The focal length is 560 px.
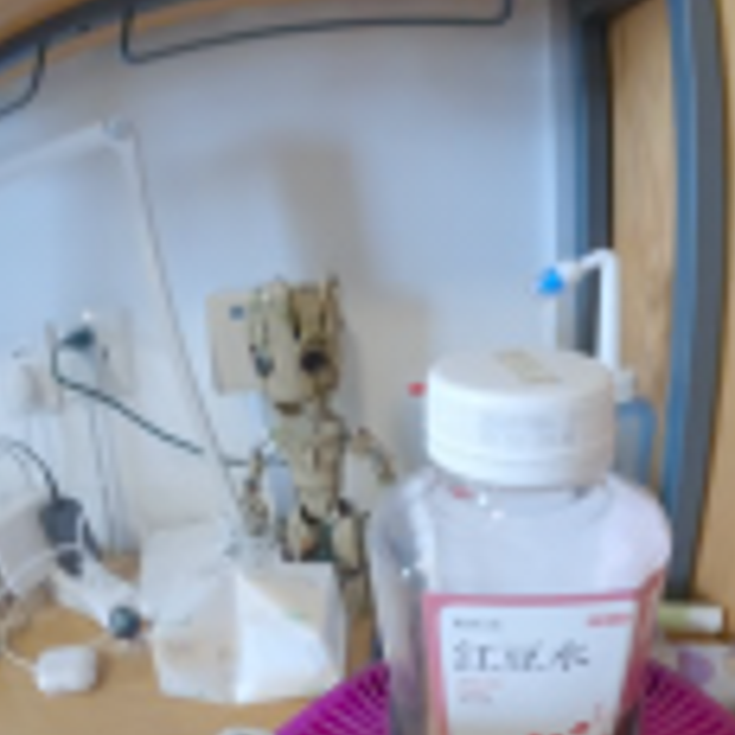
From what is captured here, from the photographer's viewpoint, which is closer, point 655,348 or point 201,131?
point 655,348

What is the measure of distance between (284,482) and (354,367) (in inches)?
5.34

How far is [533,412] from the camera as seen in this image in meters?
0.089

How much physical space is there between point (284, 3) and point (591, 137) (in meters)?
0.298

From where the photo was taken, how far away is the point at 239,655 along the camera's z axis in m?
0.317

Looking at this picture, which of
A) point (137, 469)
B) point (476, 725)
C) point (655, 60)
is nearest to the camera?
point (476, 725)

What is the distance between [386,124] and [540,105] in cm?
14.0

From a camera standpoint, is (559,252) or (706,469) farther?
(559,252)

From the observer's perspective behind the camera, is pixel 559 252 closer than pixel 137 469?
Yes

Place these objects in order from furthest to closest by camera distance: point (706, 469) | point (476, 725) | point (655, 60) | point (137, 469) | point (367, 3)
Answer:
point (137, 469), point (367, 3), point (655, 60), point (706, 469), point (476, 725)

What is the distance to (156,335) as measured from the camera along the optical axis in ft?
1.604

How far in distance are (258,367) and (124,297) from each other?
0.212 metres

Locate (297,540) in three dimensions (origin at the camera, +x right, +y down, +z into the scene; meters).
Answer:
(-0.056, 0.124, 0.399)

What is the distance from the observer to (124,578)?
479 millimetres

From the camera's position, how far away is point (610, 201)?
1.436 ft

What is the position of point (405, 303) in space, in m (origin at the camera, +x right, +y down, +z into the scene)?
(0.032, -0.057, 0.495)

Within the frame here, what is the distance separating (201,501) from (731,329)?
0.477m

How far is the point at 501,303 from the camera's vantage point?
0.496m

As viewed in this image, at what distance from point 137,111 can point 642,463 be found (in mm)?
531

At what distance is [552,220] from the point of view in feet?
1.574

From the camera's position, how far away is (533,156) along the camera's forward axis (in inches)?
18.47

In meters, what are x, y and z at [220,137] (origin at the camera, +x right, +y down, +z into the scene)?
(-0.141, -0.205, 0.459)

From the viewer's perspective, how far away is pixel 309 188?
0.472m
